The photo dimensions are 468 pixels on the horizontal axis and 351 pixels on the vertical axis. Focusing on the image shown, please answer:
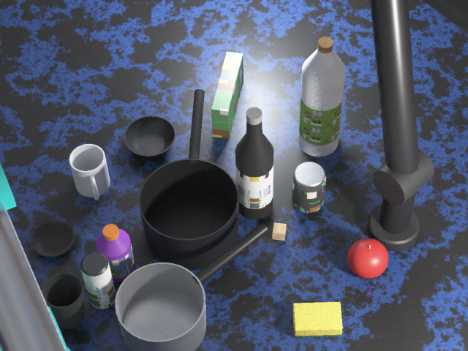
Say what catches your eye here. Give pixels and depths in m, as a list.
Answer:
- pot [190, 205]: 2.100 m
- bowl [53, 238]: 2.058 m

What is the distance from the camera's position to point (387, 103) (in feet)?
5.727

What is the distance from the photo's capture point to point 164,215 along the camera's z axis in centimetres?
208.7

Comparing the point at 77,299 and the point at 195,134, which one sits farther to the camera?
the point at 195,134

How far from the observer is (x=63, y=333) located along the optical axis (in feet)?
6.331

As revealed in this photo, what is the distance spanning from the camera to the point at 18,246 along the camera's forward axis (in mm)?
1394

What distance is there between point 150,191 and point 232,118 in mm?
297

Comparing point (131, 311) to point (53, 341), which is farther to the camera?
point (131, 311)

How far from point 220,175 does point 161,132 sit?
0.799 feet

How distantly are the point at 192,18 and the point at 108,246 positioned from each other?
75.6 cm

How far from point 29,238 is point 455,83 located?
1.026 metres

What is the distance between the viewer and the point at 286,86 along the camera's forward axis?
2.301 metres

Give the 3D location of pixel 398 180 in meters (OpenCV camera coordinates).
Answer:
(0.306, 0.009, 1.849)

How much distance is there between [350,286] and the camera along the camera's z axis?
6.494 feet

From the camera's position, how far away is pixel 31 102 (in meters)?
2.288

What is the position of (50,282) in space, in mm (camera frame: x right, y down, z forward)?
(-350, 204, 1887)

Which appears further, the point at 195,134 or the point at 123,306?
the point at 195,134

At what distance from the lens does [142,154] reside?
214.6cm
